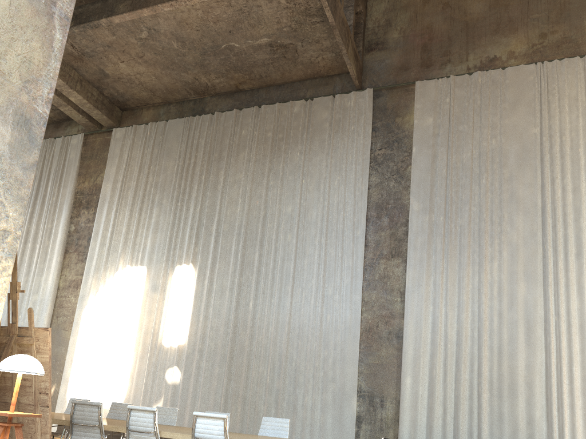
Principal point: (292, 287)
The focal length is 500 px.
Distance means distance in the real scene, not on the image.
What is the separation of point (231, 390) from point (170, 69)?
8261 mm

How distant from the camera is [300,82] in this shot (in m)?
12.9

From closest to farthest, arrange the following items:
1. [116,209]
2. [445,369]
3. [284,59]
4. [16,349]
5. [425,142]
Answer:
1. [16,349]
2. [445,369]
3. [425,142]
4. [284,59]
5. [116,209]

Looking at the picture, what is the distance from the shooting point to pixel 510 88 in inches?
418

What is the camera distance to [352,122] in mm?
11803

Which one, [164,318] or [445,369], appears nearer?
[445,369]

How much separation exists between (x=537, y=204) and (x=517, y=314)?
2.22m

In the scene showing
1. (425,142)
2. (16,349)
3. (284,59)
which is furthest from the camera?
(284,59)

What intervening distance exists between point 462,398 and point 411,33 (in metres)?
8.60

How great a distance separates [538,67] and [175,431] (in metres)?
10.1

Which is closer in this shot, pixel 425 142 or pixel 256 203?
pixel 425 142

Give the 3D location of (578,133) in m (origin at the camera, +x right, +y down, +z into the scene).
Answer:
(5.59, -3.02, 9.86)

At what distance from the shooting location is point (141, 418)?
579 centimetres

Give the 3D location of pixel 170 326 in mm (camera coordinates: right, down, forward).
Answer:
(-2970, 951, 12169)

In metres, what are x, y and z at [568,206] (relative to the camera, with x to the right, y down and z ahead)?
(5.24, -1.54, 9.56)

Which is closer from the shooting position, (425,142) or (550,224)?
(550,224)

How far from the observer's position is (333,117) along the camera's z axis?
12.0 m

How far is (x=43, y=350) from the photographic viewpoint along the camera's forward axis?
361cm

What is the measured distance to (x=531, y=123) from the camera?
10.3 metres

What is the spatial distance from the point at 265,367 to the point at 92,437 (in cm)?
525

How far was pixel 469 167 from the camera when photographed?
10.4 meters

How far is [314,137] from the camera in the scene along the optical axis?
39.7 ft

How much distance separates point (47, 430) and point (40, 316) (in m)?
11.4
